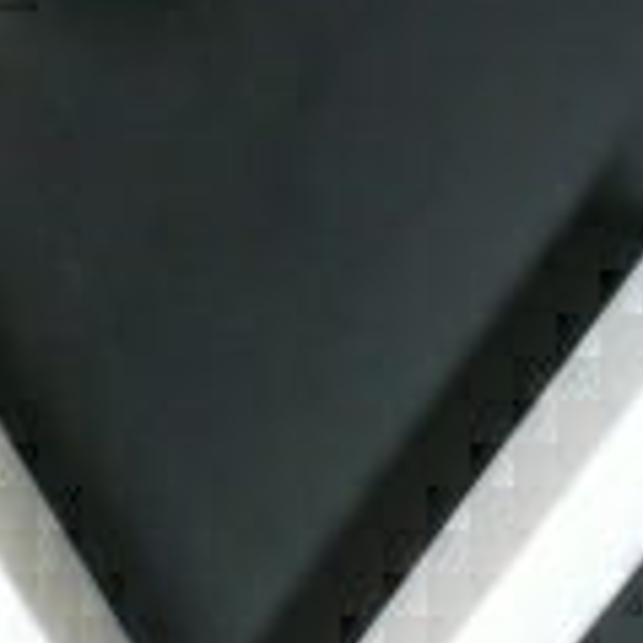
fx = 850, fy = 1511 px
In camera coordinates, the surface at column 397, row 235 has a depth of 22.4 cm.
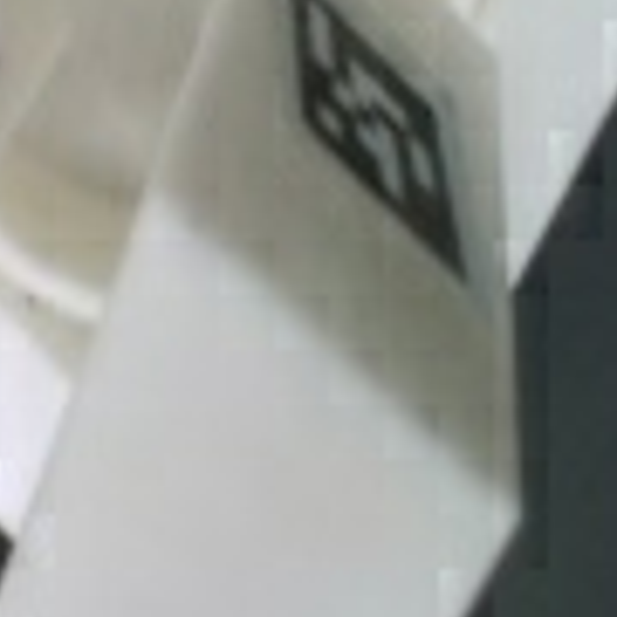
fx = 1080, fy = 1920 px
In camera coordinates, the surface at column 298, row 558 has a depth of 9.0 cm.
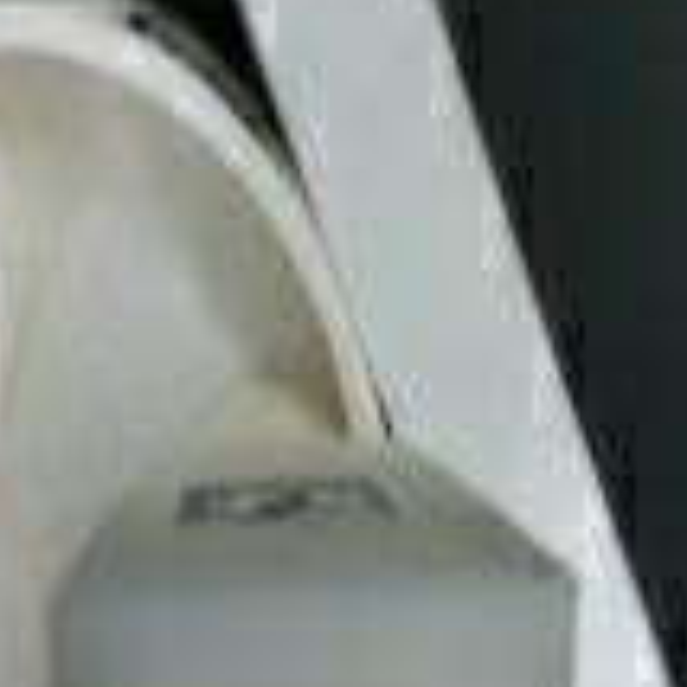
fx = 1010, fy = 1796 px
In camera coordinates, the surface at column 80, row 478 has a depth of 15.6 cm.
